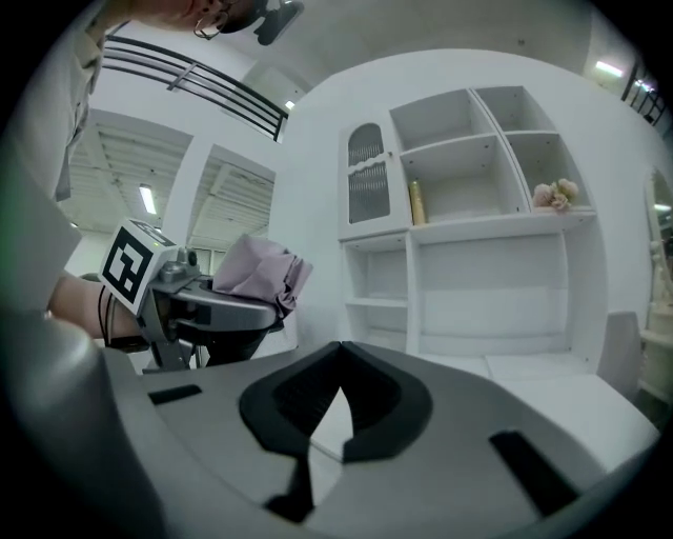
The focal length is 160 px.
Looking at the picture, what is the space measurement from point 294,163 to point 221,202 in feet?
7.288

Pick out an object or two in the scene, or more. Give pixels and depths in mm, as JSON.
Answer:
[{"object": "umbrella", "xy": [258, 268], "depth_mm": 141}, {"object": "bottle", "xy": [417, 203], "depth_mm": 557}]

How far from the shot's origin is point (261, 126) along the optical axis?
160.7cm

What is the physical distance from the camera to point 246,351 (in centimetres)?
14.5

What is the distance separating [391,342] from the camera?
0.726 metres

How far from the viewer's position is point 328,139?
1.149 meters

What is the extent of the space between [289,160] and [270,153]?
37.4 cm

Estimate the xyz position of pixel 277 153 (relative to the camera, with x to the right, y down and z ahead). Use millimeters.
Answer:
(-792, -1432, 1672)

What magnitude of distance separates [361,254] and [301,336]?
819 millimetres

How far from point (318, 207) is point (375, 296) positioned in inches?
30.13

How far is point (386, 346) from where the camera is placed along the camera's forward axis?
29.05 inches

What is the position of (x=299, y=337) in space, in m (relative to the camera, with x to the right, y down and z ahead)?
(-0.320, 0.553, 1.165)

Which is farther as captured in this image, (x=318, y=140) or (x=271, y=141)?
(x=271, y=141)

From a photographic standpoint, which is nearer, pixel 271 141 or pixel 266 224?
pixel 271 141

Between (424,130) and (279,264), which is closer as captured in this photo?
(279,264)

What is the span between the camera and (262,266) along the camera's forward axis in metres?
0.142

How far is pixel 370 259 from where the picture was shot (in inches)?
32.95

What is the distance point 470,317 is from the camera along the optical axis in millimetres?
542
